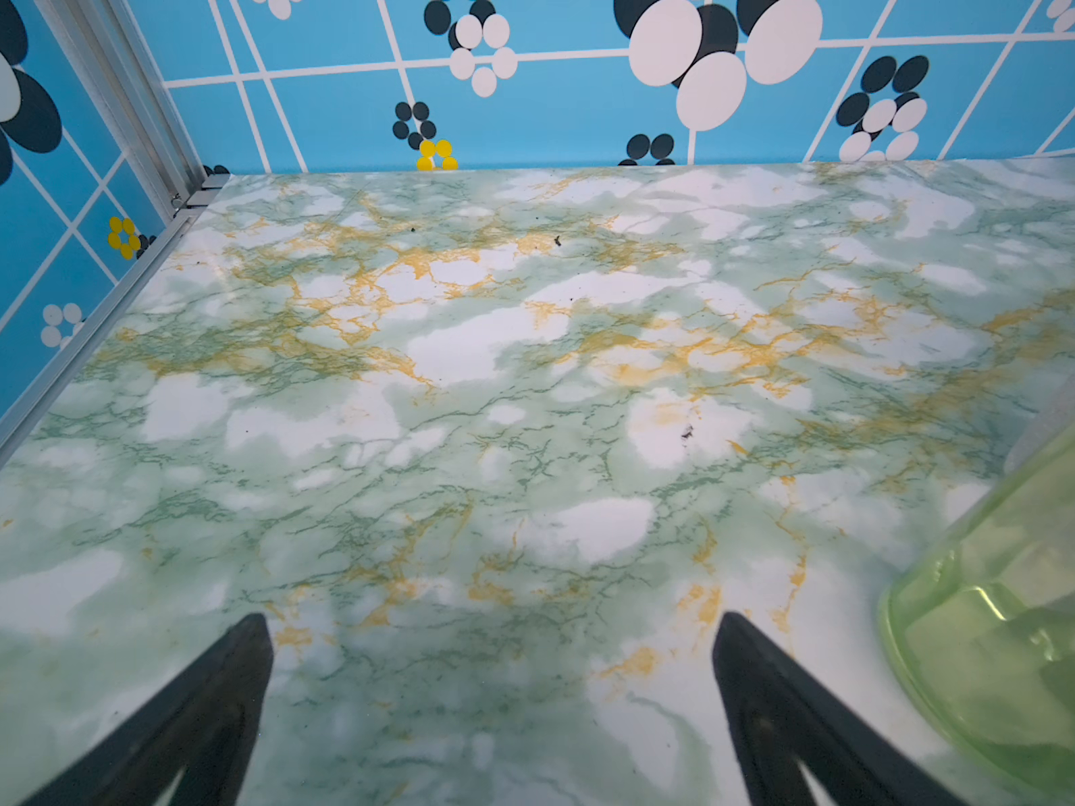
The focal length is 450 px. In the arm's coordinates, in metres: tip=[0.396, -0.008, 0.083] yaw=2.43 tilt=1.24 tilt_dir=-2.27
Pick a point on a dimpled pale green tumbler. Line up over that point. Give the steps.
Dimpled pale green tumbler: pixel (994, 620)
Spot straight below the gripper: (487, 712)
Error right in the image ≈ 0.141 m
Error up in the image ≈ 0.012 m
Image right, in the arm's axes = (cos(yaw), sin(yaw)) = (cos(2.43), sin(2.43)) = (-0.757, 0.653)
Image up, in the arm's axes = (-sin(yaw), cos(yaw)) = (-0.653, -0.757)
Move = error right × image right + error up × image up = 0.141 × (-0.757, 0.653) + 0.012 × (-0.653, -0.757) = (-0.115, 0.083) m
Target = tip + move = (0.396, -0.008) + (-0.115, 0.083) = (0.281, 0.075) m
Distance to move = √((-0.115)² + 0.083²) = 0.142 m
Lined up before moving (within 0.02 m)? 0.142 ≥ 0.02, so no
